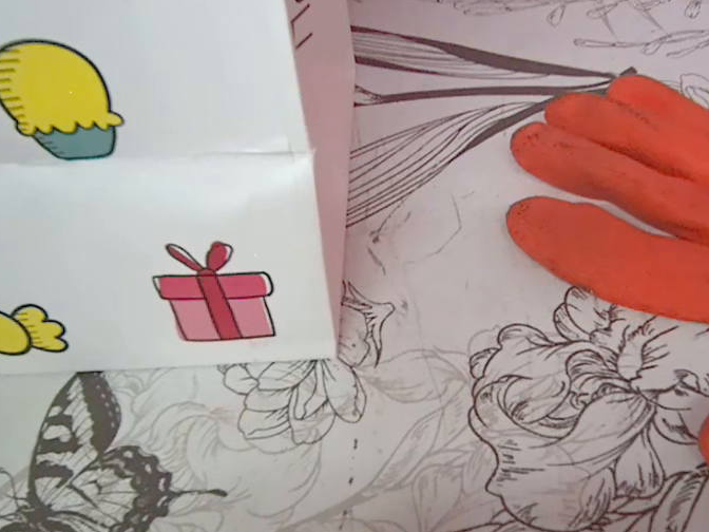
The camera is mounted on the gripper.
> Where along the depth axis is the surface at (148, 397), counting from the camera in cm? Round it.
22
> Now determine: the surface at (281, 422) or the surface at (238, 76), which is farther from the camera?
surface at (281, 422)
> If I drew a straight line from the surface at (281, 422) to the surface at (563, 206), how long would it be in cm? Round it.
11
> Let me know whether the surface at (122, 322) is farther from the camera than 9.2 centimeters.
Yes
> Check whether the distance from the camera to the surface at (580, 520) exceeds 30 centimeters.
No
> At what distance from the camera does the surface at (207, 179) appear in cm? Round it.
19
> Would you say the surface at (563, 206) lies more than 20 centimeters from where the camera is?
Yes
